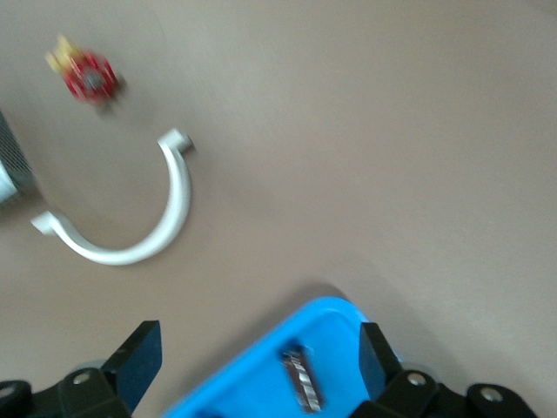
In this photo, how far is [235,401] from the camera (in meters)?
0.375

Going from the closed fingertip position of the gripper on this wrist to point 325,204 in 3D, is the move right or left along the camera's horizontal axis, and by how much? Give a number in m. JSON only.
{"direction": "right", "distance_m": 0.057}

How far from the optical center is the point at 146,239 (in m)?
0.385

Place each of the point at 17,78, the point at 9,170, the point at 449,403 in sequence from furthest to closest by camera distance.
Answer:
1. the point at 17,78
2. the point at 9,170
3. the point at 449,403

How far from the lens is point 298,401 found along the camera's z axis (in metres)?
0.366

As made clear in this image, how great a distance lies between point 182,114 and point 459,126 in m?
0.297

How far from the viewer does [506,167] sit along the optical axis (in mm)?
341

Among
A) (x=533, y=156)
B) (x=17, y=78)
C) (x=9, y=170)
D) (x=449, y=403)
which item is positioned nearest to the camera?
(x=449, y=403)

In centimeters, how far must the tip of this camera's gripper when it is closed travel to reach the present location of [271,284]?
20.7

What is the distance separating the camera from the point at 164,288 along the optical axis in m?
0.384

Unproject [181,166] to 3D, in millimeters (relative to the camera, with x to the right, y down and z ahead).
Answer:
(-109, -50, 367)

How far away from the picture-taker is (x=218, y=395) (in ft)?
1.238

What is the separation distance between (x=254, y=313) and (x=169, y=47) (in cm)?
31.4

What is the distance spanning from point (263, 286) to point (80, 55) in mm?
329

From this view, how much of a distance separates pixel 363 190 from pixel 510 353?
8.88 inches

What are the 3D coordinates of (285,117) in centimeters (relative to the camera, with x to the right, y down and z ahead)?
(0.5, -10.3, 36.5)

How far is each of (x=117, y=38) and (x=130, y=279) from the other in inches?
10.90

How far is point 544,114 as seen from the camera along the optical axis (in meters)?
0.336

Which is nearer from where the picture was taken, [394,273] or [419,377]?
[419,377]

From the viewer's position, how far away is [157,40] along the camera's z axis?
14.92 inches

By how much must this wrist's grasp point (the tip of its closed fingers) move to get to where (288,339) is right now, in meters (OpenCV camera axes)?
(0.018, 0.075, 0.200)

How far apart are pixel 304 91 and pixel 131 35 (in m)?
0.210

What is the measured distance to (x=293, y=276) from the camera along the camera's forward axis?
0.367 metres

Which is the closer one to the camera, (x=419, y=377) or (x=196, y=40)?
(x=419, y=377)

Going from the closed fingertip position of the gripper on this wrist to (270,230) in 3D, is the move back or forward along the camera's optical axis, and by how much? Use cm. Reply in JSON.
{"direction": "forward", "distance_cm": 20.5}

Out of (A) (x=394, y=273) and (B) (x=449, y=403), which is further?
(A) (x=394, y=273)

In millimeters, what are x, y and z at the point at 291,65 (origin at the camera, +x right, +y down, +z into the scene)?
(12, -159, 363)
